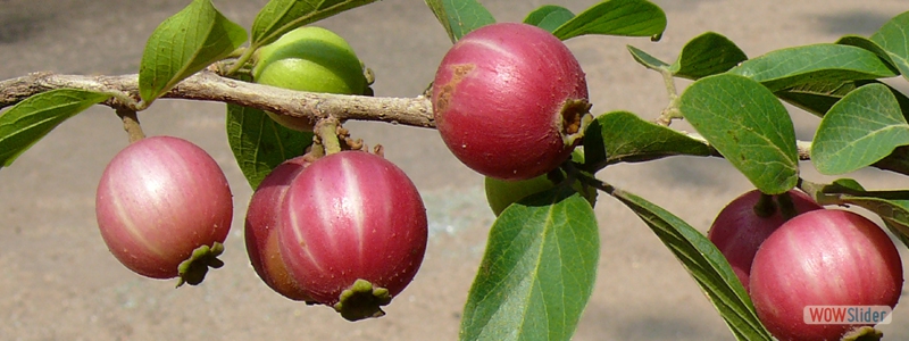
Looking at this photo, what's the depth of the spot at x=825, y=264, in mm?
=> 223
Give me the depth of the green unripe fruit seen at x=309, y=67. I need it in mm.
=> 265
What depth would a depth sensor at the camera report for the round fruit seen at x=352, y=232, in mm?
=> 215
What's the camera's distance to the green leaf seen at x=814, y=66, in mm?
=> 238
So how far away from us is the spot at x=124, y=189 in this picture, in mm?
=> 229
Estimate depth: the fruit calyx seen at x=363, y=301. I need it in mm.
=> 219
Estimate the distance from the camera to the spot at x=164, y=204. I need it in mm.
=> 226
What's the depth to the spot at x=188, y=30, in mm?
=> 232
